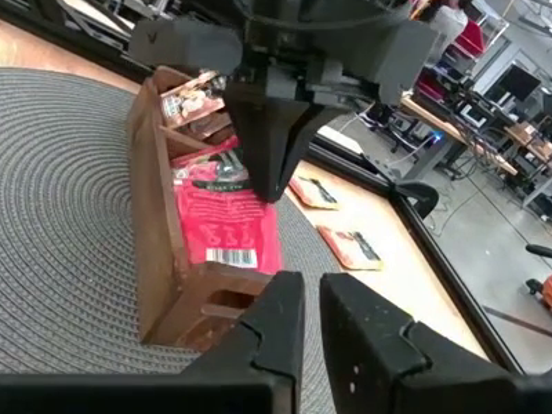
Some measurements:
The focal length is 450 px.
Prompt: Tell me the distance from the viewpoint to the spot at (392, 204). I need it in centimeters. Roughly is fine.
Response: approx. 66 centimeters

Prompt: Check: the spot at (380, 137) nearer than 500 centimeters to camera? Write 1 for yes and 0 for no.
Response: 1

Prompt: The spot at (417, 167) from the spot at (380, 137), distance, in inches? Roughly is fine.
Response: approx. 40 inches

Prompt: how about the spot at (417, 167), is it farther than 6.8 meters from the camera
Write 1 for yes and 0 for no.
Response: 0

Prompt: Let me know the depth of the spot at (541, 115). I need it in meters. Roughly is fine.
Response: approx. 4.08 meters

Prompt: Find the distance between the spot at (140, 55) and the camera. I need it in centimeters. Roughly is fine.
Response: approx. 21 centimeters

